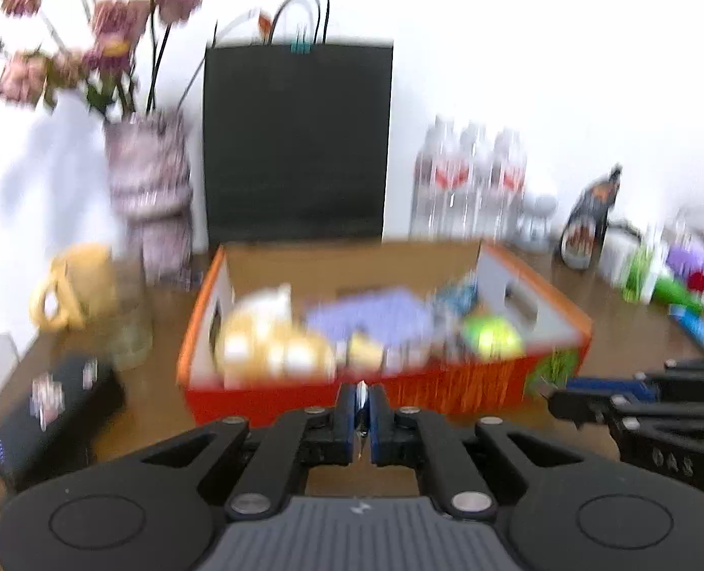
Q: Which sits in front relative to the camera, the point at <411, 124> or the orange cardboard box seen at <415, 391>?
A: the orange cardboard box seen at <415, 391>
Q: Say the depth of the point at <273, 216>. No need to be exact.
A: 52 cm
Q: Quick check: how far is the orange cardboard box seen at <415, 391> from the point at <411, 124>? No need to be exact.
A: 49 cm
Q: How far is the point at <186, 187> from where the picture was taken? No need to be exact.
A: 51 cm
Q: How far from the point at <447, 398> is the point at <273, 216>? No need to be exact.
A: 36 cm
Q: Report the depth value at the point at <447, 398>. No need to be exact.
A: 27 cm
